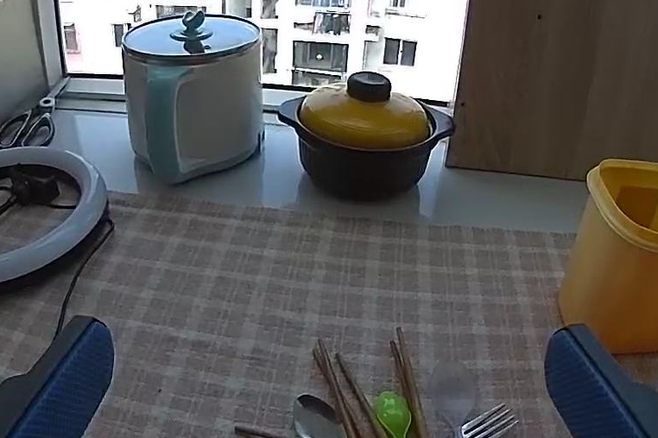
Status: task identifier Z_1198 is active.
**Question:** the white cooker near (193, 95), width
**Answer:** roughly 160 mm

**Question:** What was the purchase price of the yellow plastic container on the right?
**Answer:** The price of the container cannot be determined from the photograph.

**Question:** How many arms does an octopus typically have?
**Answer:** Eight arms

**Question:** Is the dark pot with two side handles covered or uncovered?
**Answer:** The pot is covered with its lid.

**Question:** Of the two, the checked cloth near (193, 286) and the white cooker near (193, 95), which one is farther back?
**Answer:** the white cooker

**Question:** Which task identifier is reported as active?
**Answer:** Z_1198

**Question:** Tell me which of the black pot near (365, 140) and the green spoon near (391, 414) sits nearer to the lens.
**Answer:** the green spoon

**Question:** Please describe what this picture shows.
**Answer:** The picture shows a tabletop by a window with pots, a yellow container, a white ring-shaped object and assorted utensils, with two dark blue gripper fingers at the lower edges.

